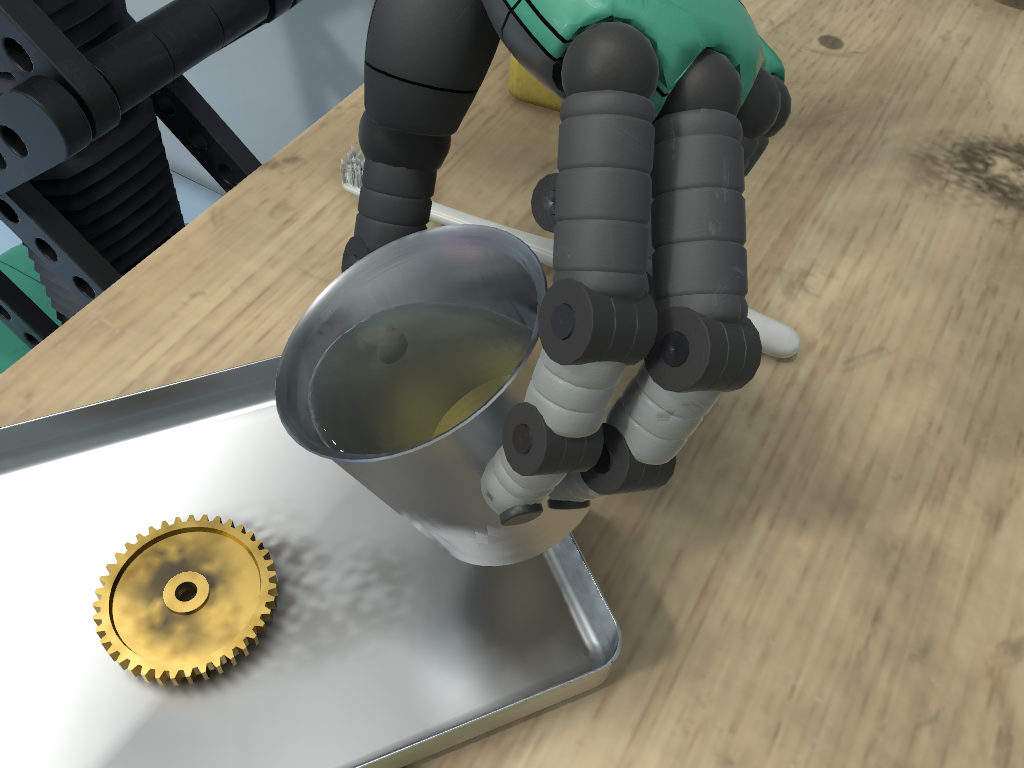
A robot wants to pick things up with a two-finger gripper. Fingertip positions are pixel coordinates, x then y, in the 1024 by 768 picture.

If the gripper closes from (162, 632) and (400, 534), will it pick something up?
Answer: No

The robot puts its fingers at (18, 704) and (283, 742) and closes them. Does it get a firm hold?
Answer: No

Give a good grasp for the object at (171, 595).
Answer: [[59, 662], [306, 544]]

